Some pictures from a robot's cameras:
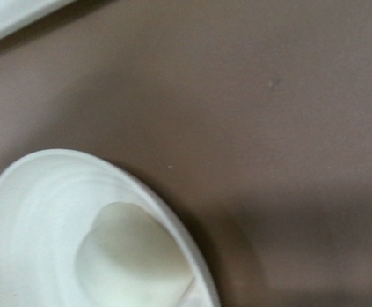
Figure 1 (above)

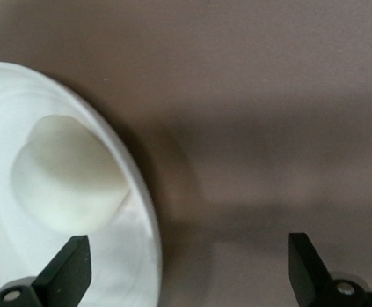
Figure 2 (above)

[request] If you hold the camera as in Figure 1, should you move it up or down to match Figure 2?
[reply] down
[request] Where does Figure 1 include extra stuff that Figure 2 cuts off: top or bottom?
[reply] top
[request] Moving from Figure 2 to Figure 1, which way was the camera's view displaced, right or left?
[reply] left
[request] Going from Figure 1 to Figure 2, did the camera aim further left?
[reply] no
